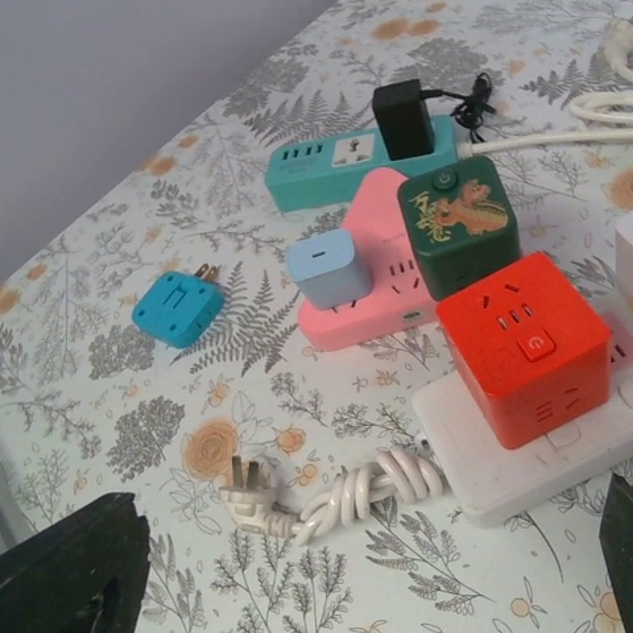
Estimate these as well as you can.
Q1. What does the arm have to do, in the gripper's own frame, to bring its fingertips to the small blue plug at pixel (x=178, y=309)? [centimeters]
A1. Left by 16.2 cm; down by 10.8 cm; forward by 32.4 cm

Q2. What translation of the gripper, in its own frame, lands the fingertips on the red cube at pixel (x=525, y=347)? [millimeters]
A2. Right by 59 mm; down by 42 mm; forward by 143 mm

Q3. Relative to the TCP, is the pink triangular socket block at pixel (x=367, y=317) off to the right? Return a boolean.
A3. False

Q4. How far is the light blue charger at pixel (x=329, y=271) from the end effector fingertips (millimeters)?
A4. 246 mm

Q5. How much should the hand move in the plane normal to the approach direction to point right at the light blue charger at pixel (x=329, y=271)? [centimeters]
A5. Left by 3.5 cm; down by 4.4 cm

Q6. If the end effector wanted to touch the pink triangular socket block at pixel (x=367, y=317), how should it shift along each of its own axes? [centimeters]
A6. Left by 1.3 cm; down by 7.9 cm; forward by 25.2 cm

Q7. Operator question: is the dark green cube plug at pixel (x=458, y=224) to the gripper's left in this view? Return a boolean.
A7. False

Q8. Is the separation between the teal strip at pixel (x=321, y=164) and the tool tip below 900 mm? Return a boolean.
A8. True

